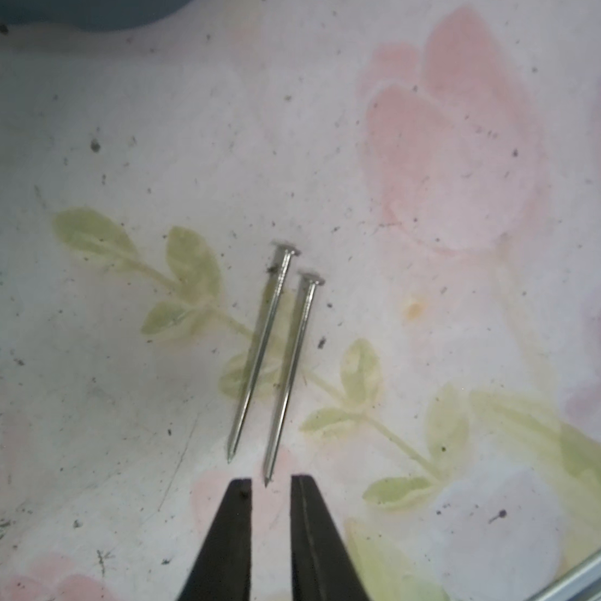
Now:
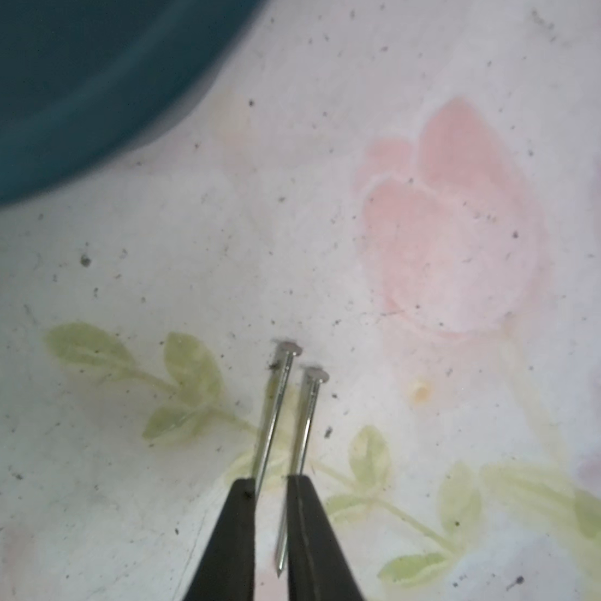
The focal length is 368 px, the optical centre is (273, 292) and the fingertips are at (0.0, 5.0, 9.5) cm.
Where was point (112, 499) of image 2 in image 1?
[109, 394]
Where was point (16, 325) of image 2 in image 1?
[25, 207]
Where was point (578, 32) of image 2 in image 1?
out of view
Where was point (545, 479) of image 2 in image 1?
[532, 410]
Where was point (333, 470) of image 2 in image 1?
[325, 382]
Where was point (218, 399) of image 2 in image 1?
[216, 299]
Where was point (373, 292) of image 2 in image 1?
[373, 201]
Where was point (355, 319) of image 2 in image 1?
[354, 228]
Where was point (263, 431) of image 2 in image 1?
[258, 335]
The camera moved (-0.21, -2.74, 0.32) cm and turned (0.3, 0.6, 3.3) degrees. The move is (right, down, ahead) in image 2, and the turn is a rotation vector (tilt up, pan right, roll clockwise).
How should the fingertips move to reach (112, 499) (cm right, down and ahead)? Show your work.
Match in image 1: (109, 394)
Lens distortion: small
With the camera's turn undone = (109, 394) rotated by (-0.3, -0.6, -3.3) degrees = (110, 406)
Parallax in y = 406 - 499 = -93 px
Pixels from centre = 406 - 292 = 114 px
Depth = (focal length * move down - pixels from centre * move ahead) / parallax = (368 * (-2.74) - 114 * 0.32) / (-93) = (-1008.32 - 36.48) / (-93) = -1044.8 / (-93) = 11.2 cm
Right of the camera ~ -4.9 cm
Down from the camera ~ 5.9 cm
From the fingertips = (right, down, depth) - fingertips = (-4.9, 5.9, 11.2) - (0.0, 5.0, 9.5) = (-4.9, 0.9, 1.7) cm
Between the fingers? maybe
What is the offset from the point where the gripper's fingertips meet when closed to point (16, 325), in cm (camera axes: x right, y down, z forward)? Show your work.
Match in image 1: (25, 207)
Lens distortion: small
With the camera's turn undone = (25, 207) rotated by (-0.3, -0.6, -3.3) degrees = (15, 223)
Parallax in y = 223 - 325 = -102 px
Pixels from centre = 223 - 292 = -69 px
Depth = (focal length * move down - pixels from centre * move ahead) / parallax = (368 * (-2.74) - (-69) * 0.32) / (-102) = (-1008.32 - (-22.08)) / (-102) = -986.24 / (-102) = 9.7 cm
Right of the camera = (x - centre x) * depth / focal length = (16 - 273) * 9.7 / 368 = -6.8 cm
Down from the camera = (y - centre y) * depth / focal length = (325 - 292) * 9.7 / 368 = 0.9 cm
From the fingertips = (right, down, depth) - fingertips = (-6.8, 0.9, 9.7) - (0.0, 5.0, 9.5) = (-6.8, -4.1, 0.2) cm
Between the fingers? no
